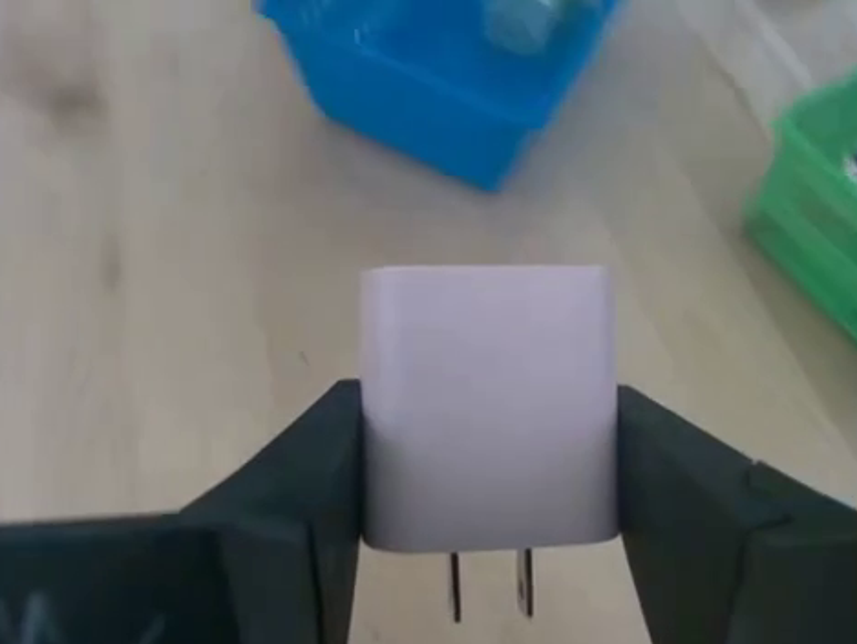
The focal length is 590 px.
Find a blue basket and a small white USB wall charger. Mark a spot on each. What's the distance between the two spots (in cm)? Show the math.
Blue basket: pixel (433, 83), depth ~ 19.6 cm
Small white USB wall charger: pixel (486, 407), depth ~ 9.1 cm
Difference in the image plane ~ 9.3 cm
Depth difference = 19.6 - 9.1 = 10.5 cm
Total distance = sqrt(difference in the image plane**2 + depth difference**2) = sqrt(9.3**2 + 10.5**2) = 14.0 cm
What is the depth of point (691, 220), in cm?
24.8
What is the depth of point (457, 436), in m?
0.091
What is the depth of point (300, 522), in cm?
6.7
